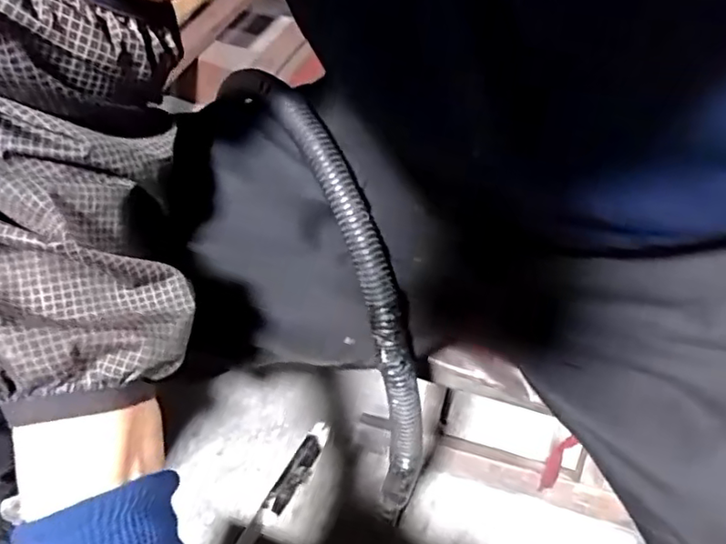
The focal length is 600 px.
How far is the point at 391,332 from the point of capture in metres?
0.355

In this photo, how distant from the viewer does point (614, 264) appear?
0.332 meters

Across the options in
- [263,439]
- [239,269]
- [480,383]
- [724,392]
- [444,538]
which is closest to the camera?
[724,392]

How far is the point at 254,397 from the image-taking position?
718 mm

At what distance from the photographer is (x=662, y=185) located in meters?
0.211

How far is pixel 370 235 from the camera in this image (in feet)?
1.147

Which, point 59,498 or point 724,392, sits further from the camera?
point 724,392

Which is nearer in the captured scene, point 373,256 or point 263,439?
point 373,256

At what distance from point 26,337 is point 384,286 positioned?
192mm

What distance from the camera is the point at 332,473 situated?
25.28 inches

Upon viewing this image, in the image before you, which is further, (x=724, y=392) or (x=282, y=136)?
(x=282, y=136)

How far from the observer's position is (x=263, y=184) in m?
0.349

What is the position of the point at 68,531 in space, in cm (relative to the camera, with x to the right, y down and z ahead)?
(-10.8, 9.5, 21.8)

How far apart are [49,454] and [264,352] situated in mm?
145

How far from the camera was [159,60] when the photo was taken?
9.85 inches

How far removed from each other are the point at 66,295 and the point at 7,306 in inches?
0.83

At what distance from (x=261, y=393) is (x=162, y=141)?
48.4 cm

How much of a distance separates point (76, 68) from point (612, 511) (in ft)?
1.933

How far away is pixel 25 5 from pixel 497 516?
1.928ft

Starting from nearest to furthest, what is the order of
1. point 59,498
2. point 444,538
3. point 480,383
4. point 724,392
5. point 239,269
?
point 59,498 < point 724,392 < point 239,269 < point 480,383 < point 444,538

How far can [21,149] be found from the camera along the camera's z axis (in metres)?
0.231

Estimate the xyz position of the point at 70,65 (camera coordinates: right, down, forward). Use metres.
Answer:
(-0.115, -0.081, 0.233)

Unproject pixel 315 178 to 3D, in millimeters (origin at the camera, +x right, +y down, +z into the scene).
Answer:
(-29, -57, 365)
